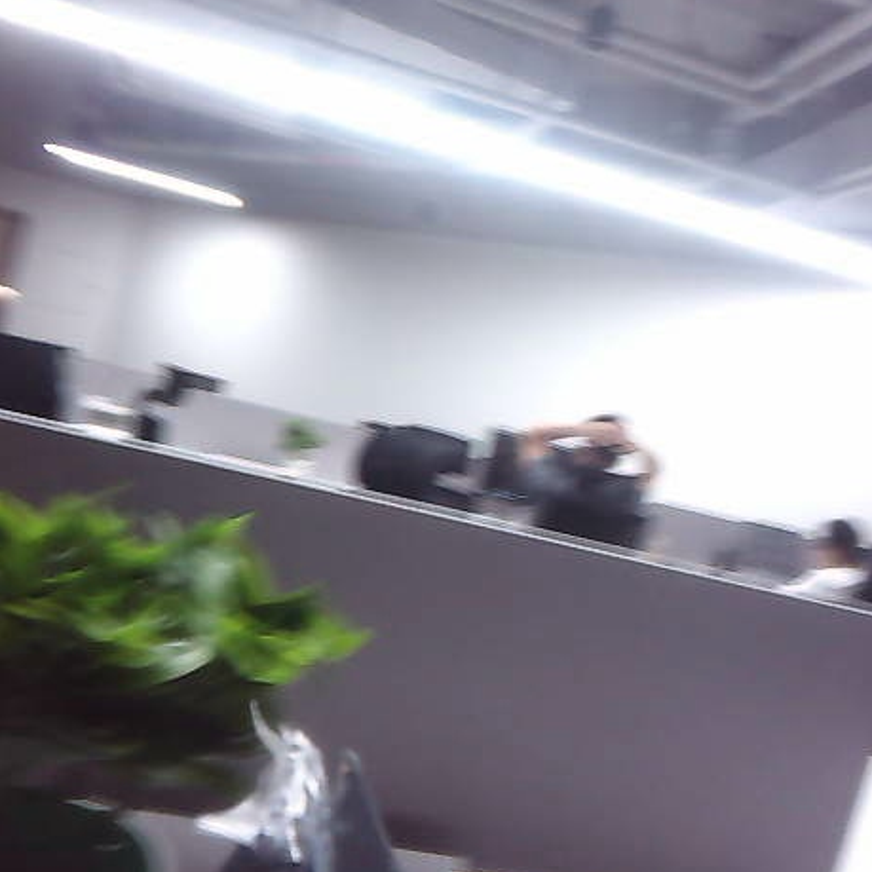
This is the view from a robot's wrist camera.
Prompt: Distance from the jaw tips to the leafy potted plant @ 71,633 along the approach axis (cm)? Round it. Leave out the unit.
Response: 23

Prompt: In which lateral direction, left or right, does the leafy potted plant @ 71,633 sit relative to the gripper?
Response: left

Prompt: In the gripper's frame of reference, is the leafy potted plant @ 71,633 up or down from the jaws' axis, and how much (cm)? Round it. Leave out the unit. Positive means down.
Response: 18

